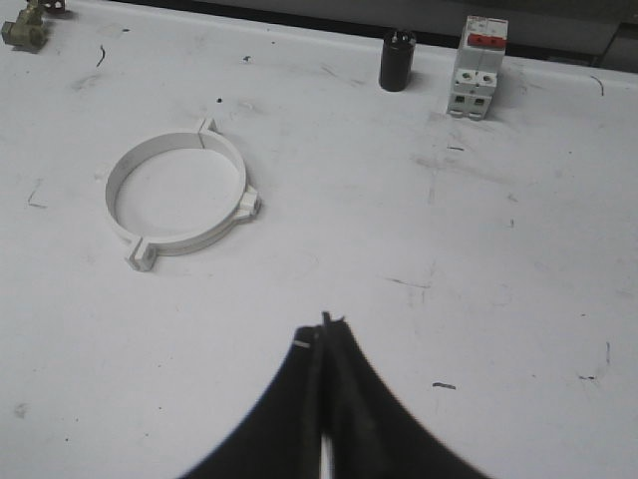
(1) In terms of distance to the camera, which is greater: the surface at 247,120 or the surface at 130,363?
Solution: The surface at 247,120.
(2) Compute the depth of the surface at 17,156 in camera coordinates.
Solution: About 45.9 centimetres.
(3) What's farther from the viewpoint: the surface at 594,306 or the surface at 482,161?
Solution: The surface at 482,161.
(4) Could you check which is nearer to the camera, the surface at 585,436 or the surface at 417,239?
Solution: The surface at 585,436.
